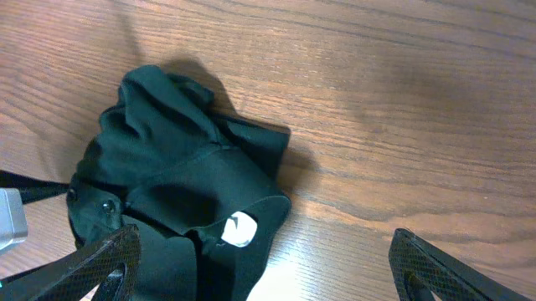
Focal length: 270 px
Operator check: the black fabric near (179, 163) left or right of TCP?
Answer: Left for the black fabric near (179, 163).
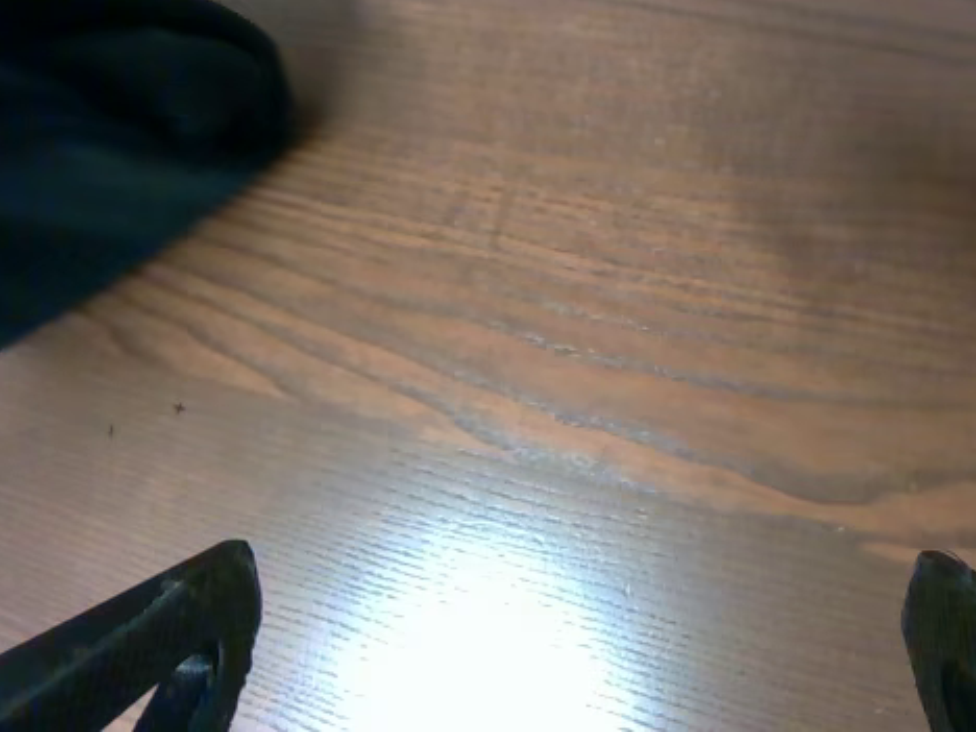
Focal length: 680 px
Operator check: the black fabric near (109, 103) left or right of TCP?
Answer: Left for the black fabric near (109, 103).
